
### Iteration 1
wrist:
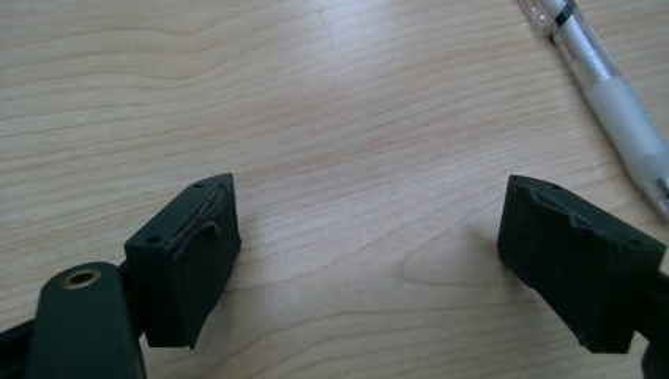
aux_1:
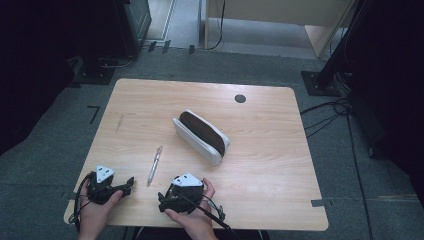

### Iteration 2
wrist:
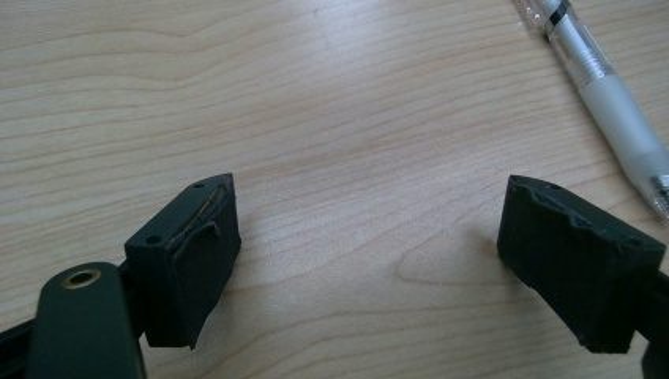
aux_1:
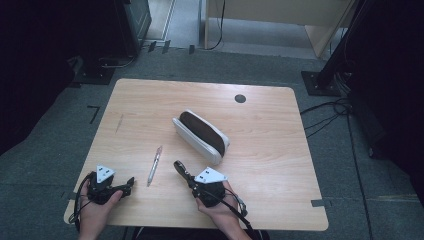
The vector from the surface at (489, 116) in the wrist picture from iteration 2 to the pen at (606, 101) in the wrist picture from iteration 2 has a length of 3.7 cm.
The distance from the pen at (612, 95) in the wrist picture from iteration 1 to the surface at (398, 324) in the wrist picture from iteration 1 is 10.6 cm.
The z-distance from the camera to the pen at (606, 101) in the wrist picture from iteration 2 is 11.5 cm.
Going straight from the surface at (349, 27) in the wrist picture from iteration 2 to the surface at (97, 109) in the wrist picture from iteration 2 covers 10.4 cm.
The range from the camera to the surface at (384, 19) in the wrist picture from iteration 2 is 14.7 cm.
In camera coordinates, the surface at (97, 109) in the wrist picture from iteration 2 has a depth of 12.6 cm.
